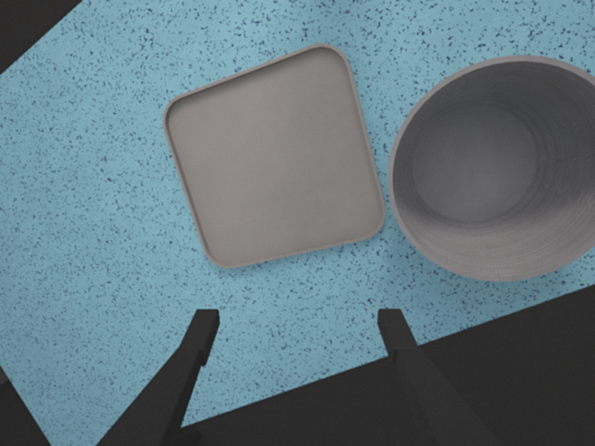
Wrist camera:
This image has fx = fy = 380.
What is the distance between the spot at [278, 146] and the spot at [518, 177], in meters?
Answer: 0.266
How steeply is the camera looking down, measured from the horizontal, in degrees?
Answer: 71
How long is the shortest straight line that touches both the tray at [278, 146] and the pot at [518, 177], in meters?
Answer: 0.027
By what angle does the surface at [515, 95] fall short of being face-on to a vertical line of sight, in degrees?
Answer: 73
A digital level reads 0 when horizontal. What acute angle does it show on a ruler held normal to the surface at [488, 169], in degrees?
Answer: 90
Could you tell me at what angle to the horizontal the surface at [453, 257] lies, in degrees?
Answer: 86
